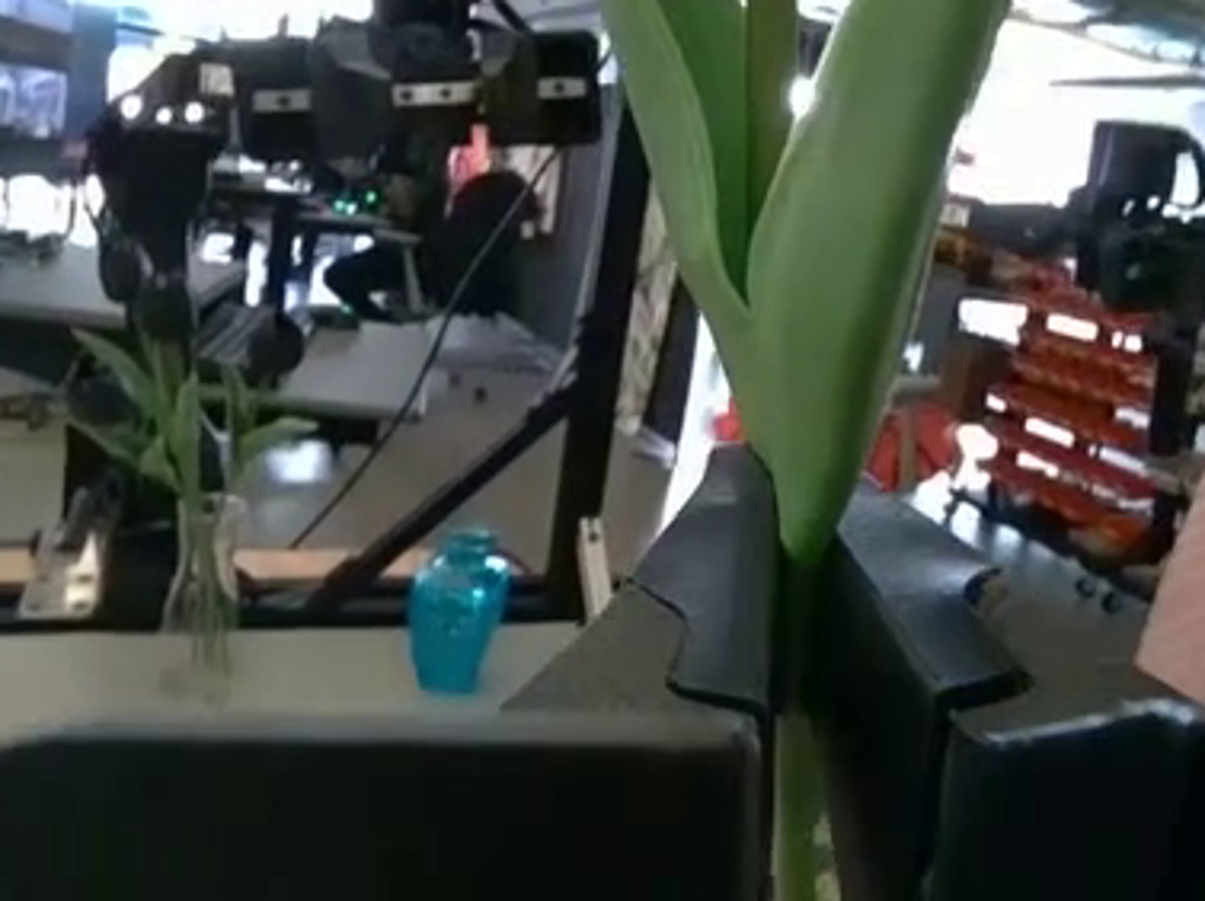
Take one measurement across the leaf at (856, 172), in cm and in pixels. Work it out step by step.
Actual size ≈ 1.3 cm
Endpoints: (787, 152), (940, 198)
Apparent size = √((940 − 787)² + (198 − 152)²) = 160 px
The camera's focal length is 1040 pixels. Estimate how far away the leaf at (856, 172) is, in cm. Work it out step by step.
Depth = focal length × actual size ÷ apparent size = 1040 × 1.3 ÷ 160 = 8.4 cm
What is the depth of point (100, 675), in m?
0.735
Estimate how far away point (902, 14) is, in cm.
8.4
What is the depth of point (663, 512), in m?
3.885
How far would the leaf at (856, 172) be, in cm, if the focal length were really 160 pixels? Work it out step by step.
Depth = focal length × actual size ÷ apparent size = 160 × 1.3 ÷ 160 = 1.3 cm
